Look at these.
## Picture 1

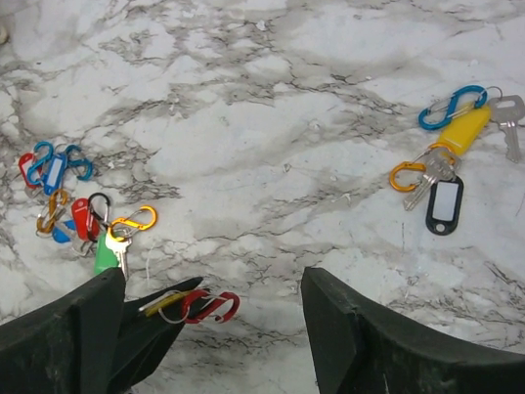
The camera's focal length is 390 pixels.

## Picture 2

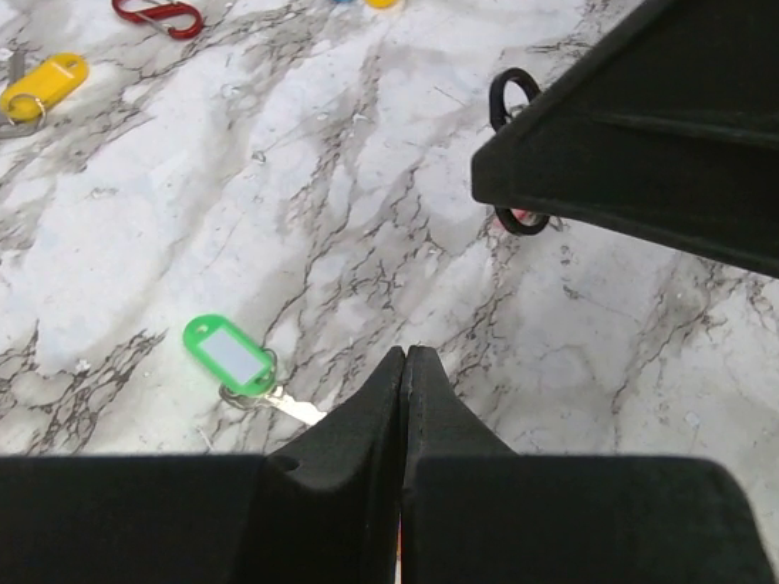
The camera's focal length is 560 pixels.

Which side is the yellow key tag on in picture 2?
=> left
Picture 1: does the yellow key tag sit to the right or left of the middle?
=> right
